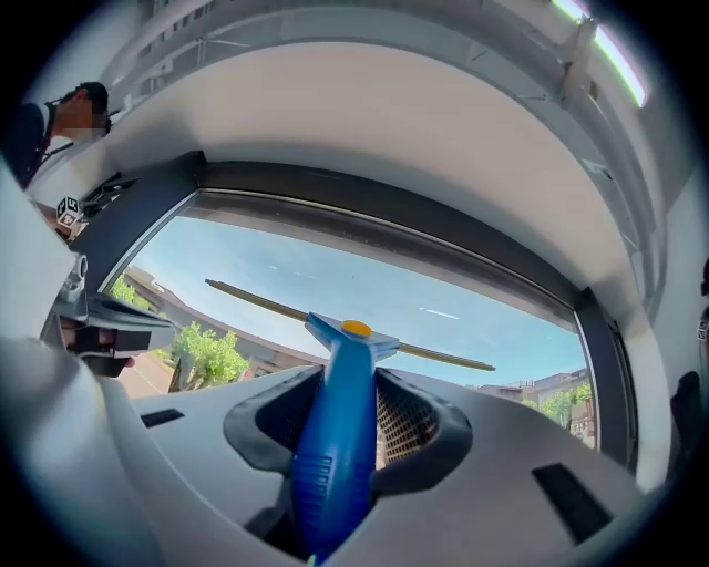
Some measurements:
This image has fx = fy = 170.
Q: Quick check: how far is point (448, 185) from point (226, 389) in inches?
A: 19 inches
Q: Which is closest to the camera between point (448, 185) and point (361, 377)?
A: point (361, 377)
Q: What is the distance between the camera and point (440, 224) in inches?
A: 15 inches
